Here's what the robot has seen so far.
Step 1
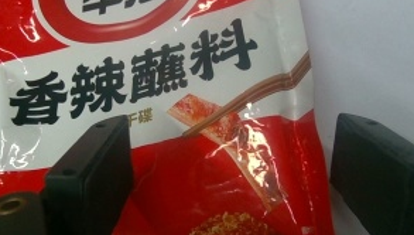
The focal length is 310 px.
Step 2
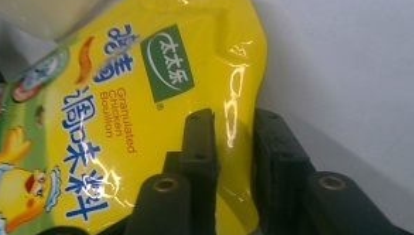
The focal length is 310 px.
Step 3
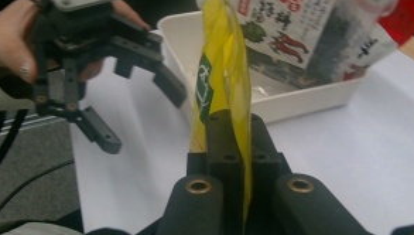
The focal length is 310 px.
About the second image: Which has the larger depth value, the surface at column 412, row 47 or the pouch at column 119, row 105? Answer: pouch at column 119, row 105
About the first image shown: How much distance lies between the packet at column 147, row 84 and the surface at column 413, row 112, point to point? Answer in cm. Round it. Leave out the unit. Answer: 10
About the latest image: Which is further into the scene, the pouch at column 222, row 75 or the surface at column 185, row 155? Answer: surface at column 185, row 155
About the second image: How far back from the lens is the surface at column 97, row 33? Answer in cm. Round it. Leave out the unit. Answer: 18
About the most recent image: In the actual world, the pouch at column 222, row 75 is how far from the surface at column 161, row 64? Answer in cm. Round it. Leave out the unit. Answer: 19
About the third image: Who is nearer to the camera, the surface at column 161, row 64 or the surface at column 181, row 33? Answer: surface at column 161, row 64
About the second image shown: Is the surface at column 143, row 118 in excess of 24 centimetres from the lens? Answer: no
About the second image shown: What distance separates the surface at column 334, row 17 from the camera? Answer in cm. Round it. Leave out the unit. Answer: 13
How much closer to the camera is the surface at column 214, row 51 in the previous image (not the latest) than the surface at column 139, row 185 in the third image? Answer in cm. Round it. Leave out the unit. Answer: 21
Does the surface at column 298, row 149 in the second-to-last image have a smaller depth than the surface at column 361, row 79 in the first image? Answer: yes
